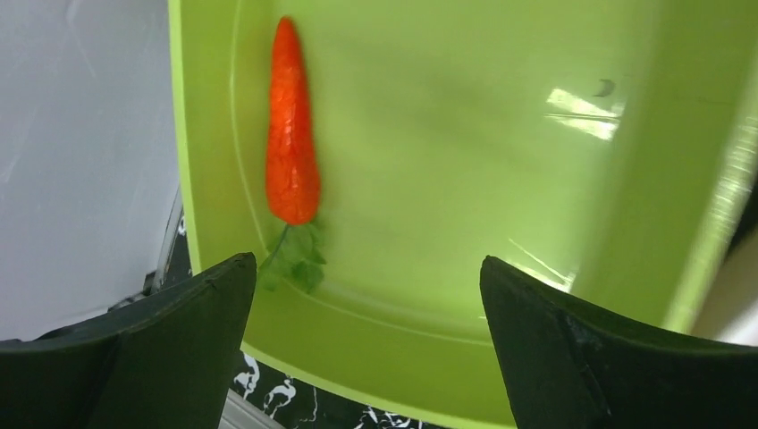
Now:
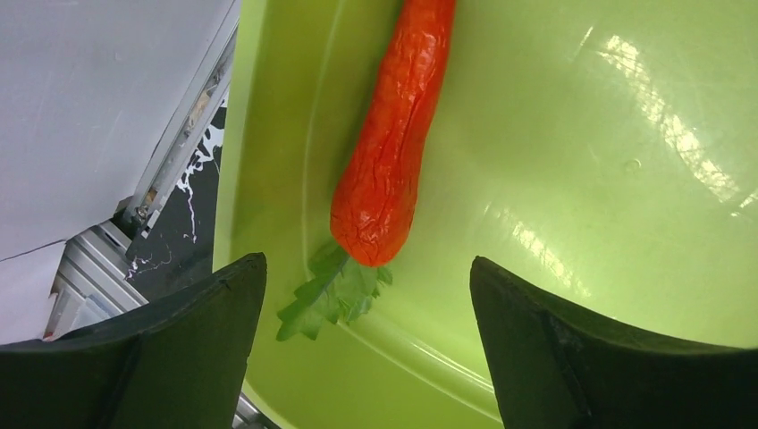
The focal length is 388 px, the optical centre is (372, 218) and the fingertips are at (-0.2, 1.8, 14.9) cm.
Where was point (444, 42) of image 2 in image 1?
[297, 69]
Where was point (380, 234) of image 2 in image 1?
[294, 191]
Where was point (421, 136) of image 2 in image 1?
[306, 126]
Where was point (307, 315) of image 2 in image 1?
[266, 275]
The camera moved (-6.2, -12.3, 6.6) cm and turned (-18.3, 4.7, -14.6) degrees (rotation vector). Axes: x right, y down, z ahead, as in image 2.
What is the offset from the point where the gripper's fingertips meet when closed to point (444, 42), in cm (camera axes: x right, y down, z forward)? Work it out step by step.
Same point in image 1: (297, 69)
Lens distortion: small
Corrected for the turn = (297, 69) rotated by (18.3, -4.7, 14.6) degrees = (311, -127)
Parallax in y = -127 - 42 = -169 px
Pixels from centre = -127 - 218 = -345 px
Depth = (focal length · move down - pixels from centre · move ahead) / parallax = (388 · (-12.3) - (-345) · 6.6) / (-169) = (-4772.4 - (-2277)) / (-169) = -2495.4 / (-169) = 14.8 cm
Right of the camera = (x - centre x) · depth / focal length = (444 - 372) · 14.8 / 388 = 2.7 cm
Down from the camera = (y - centre y) · depth / focal length = (42 - 218) · 14.8 / 388 = -6.7 cm
From the fingertips = (right, down, depth) - fingertips = (2.7, -6.7, 14.8) - (-0.2, 1.8, 14.9) = (2.9, -8.5, -0.1) cm
Would closing now pinch that exact spot? no
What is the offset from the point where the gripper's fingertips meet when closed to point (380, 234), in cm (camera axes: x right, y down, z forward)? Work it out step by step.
Same point in image 1: (294, 191)
Lens distortion: small
Corrected for the turn = (294, 191) rotated by (18.3, -4.7, 14.6) degrees = (279, 32)
Parallax in y = 32 - 234 = -202 px
Pixels from centre = 32 - 218 = -186 px
Depth = (focal length · move down - pixels from centre · move ahead) / parallax = (388 · (-12.3) - (-186) · 6.6) / (-202) = (-4772.4 - (-1227.6)) / (-202) = -3544.8 / (-202) = 17.5 cm
Right of the camera = (x - centre x) · depth / focal length = (380 - 372) · 17.5 / 388 = 0.4 cm
Down from the camera = (y - centre y) · depth / focal length = (234 - 218) · 17.5 / 388 = 0.7 cm
From the fingertips = (right, down, depth) - fingertips = (0.4, 0.7, 17.5) - (-0.2, 1.8, 14.9) = (0.6, -1.1, 2.6) cm
Would closing now pinch that exact spot? no
